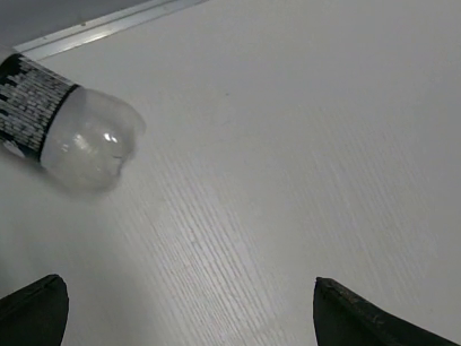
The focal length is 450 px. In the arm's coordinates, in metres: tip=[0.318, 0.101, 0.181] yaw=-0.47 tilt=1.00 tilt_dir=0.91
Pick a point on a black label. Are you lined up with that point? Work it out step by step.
Black label: at (32, 102)
Spot straight below the gripper: (129, 280)
Error right in the picture ≈ -0.062 m
Error up in the picture ≈ 0.098 m
Picture right, in the arm's axes = (cos(yaw), sin(yaw)) = (cos(-0.47), sin(-0.47)) = (0.892, -0.453)
Picture up, in the arm's axes = (-sin(yaw), cos(yaw)) = (0.453, 0.892)
Move = error right · picture right + error up · picture up = -0.062 · (0.892, -0.453) + 0.098 · (0.453, 0.892) = (-0.011, 0.116) m
Target = tip + move = (0.318, 0.101) + (-0.011, 0.116) = (0.307, 0.217) m
Distance to move = √((-0.011)² + 0.116²) = 0.117 m
Lined up (within 0.02 m)? 0.117 ≥ 0.02, so no
